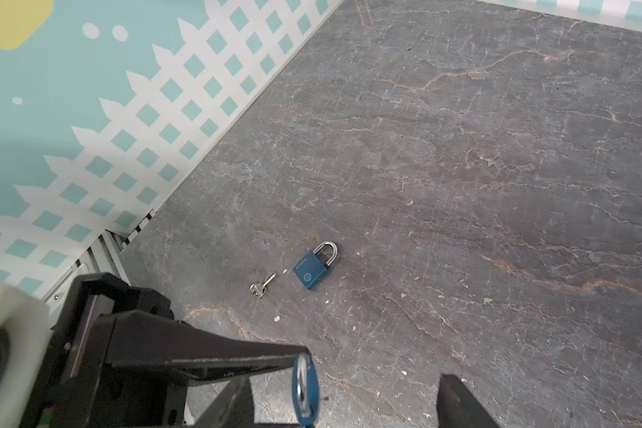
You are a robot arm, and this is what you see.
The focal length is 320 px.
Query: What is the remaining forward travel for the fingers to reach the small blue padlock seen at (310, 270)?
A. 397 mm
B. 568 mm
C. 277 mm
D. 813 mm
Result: C
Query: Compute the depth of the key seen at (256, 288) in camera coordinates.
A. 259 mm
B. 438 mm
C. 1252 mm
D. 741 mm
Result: B
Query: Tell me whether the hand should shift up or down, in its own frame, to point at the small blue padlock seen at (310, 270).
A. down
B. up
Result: A
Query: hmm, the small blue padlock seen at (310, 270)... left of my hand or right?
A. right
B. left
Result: B
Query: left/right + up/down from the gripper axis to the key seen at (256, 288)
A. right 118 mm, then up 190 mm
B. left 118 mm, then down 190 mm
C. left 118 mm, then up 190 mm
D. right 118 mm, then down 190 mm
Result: B
